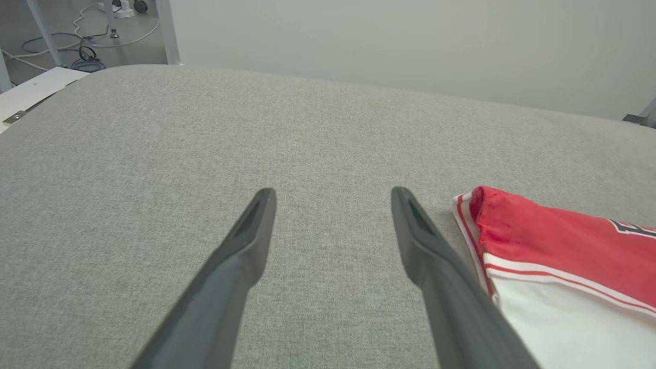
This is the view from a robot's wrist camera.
(1) Say how far point (164, 137) is from point (25, 6). Give it in centimetres. Digits only.
Solution: 214.7
(2) How much further from the lens than point (336, 296) is point (164, 137) (centimetres)? Digits only.
Solution: 8.3
(3) What depth would a depth sensor at the camera report for point (25, 6) (centimetres)? Digits only.
Solution: 145.2
(4) Along the optical axis, what's the offset from point (351, 266) to point (565, 136) (centimetres)? Digits only.
Solution: 19.3
